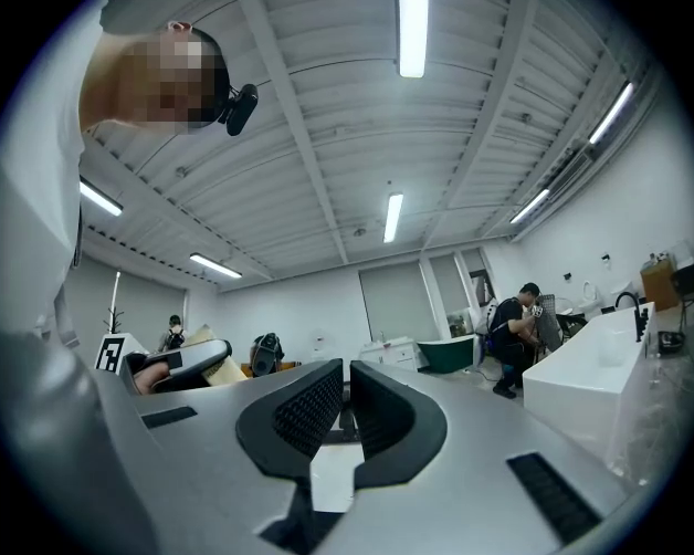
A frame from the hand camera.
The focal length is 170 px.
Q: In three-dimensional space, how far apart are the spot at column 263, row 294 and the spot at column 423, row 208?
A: 13.0 ft
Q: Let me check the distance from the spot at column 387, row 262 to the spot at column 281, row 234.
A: 7.9 ft
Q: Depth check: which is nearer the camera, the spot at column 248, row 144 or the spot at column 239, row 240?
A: The spot at column 248, row 144
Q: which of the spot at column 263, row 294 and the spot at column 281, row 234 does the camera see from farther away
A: The spot at column 263, row 294
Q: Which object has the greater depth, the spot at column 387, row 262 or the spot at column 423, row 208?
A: The spot at column 387, row 262
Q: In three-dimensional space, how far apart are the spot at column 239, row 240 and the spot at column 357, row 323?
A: 9.2 ft
